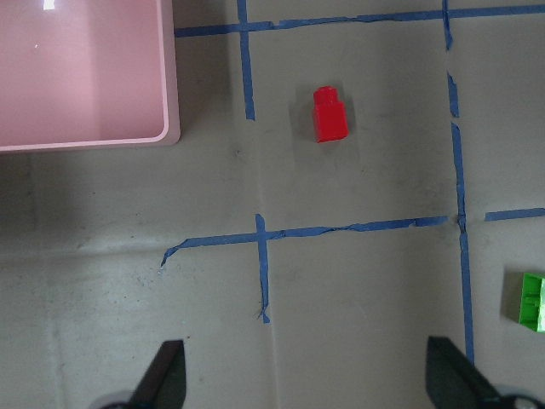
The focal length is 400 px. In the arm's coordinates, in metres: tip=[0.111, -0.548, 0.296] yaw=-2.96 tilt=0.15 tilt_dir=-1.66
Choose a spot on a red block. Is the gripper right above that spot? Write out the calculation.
Red block: at (329, 116)
Where the gripper would land: (275, 262)
Error right in the image ≈ 0.059 m
Error up in the image ≈ 0.159 m
Image right, in the arm's axes = (cos(yaw), sin(yaw)) = (cos(-2.96), sin(-2.96)) = (-0.984, -0.181)
Image up, in the arm's axes = (-sin(yaw), cos(yaw)) = (0.181, -0.984)
Move = error right * image right + error up * image up = 0.059 * (-0.984, -0.181) + 0.159 * (0.181, -0.984) = (-0.029, -0.167) m
New position = tip + move = (0.111, -0.548) + (-0.029, -0.167) = (0.082, -0.715) m
Distance to move = sqrt((-0.029)^2 + (-0.167)^2) = 0.169 m
Lined up (within 0.02 m)? 0.169 >= 0.02, so no
